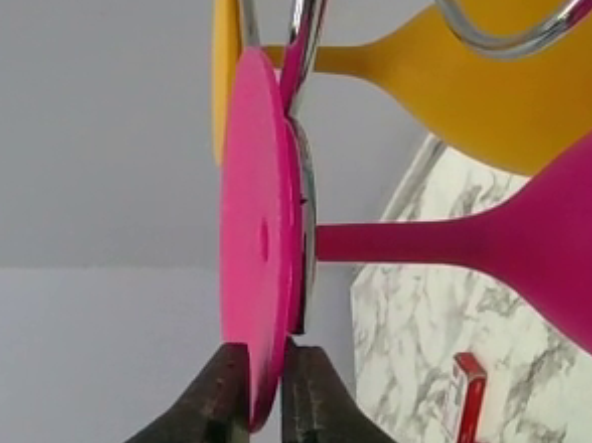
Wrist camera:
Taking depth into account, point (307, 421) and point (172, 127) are 69 centimetres apart.
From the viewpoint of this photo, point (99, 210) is 92 centimetres away.
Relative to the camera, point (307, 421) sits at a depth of 10 centimetres.
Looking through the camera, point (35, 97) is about 71 centimetres away.
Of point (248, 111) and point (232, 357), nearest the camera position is point (232, 357).
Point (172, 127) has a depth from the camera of 77 centimetres.
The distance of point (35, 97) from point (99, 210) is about 23 centimetres.
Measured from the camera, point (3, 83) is 69 centimetres away.
